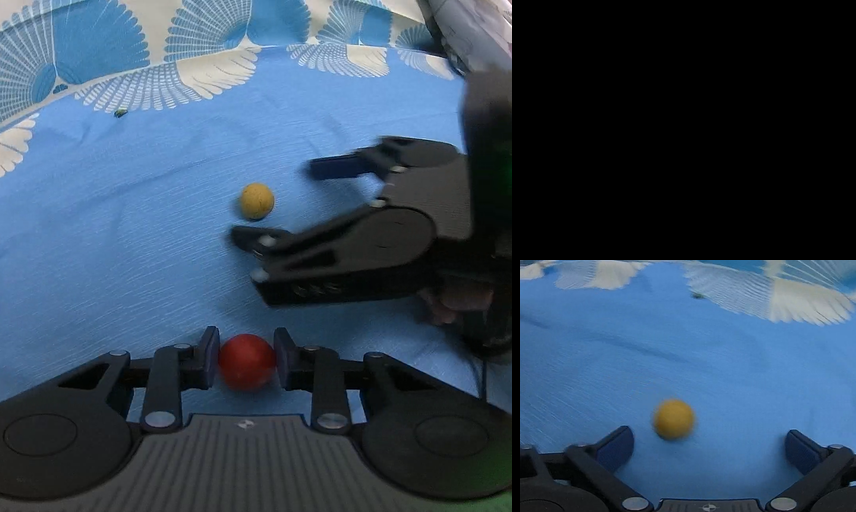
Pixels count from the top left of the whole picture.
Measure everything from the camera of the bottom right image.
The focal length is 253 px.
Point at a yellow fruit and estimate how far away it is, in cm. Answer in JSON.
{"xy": [674, 419], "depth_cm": 14.7}
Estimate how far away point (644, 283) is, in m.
0.33
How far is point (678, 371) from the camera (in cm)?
20.0
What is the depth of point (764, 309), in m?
0.29
